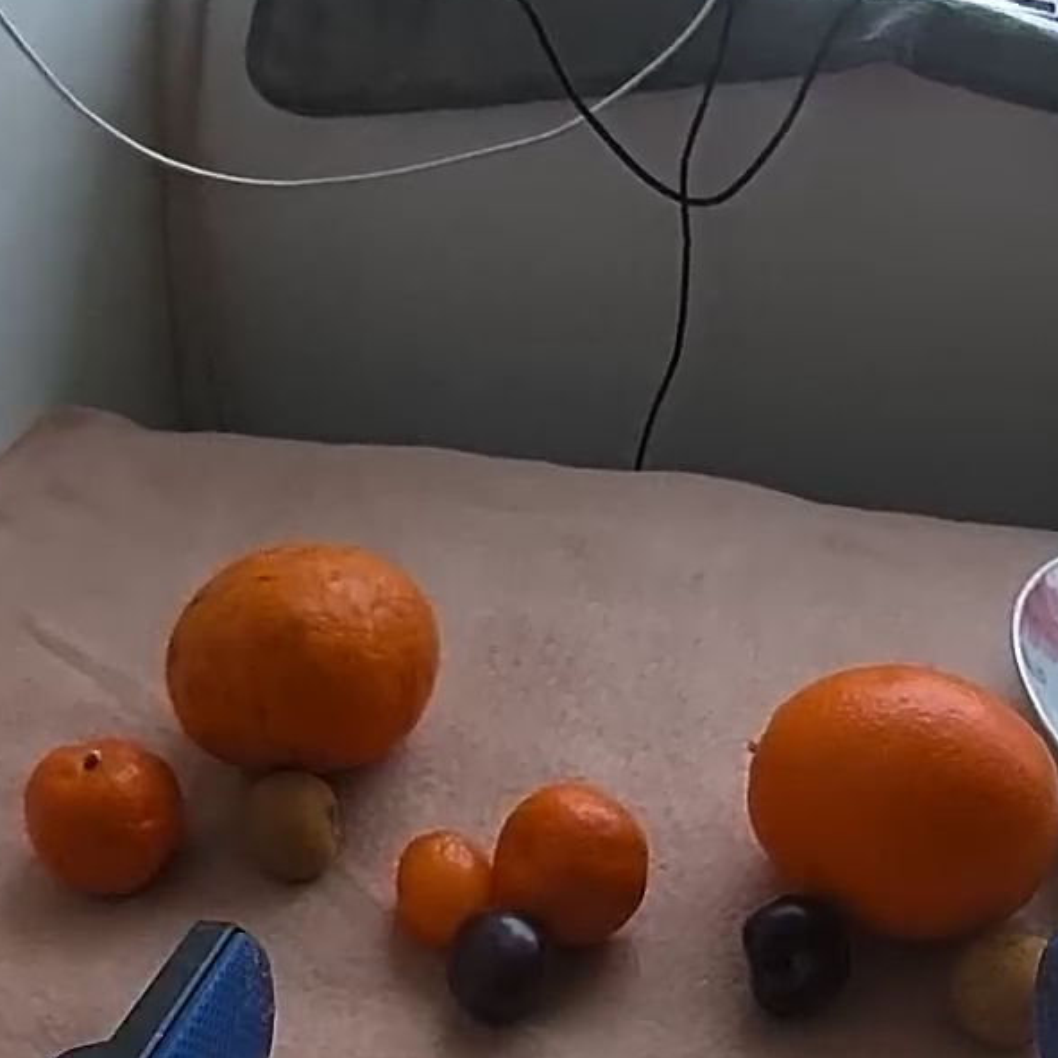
**With the small brown fruit near 292,806 as reference, answer right or left: where is the big orange near 899,790 in the image? Return JSON.**
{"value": "right"}

**is the big orange near 899,790 narrow enough for a gripper opening of 3 centimeters? Return JSON.**
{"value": false}

